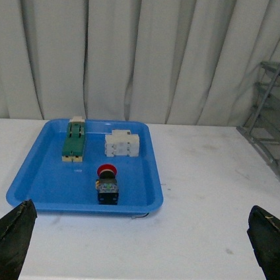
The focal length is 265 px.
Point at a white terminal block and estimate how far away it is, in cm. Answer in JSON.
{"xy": [121, 144], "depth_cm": 58.2}
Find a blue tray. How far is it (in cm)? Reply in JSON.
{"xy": [55, 184], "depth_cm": 50.6}
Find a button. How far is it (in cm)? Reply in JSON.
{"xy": [106, 184], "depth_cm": 46.2}
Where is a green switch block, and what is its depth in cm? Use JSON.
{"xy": [73, 144], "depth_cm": 57.6}
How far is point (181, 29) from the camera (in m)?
0.61
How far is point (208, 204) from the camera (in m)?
0.47
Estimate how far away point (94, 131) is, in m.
0.69
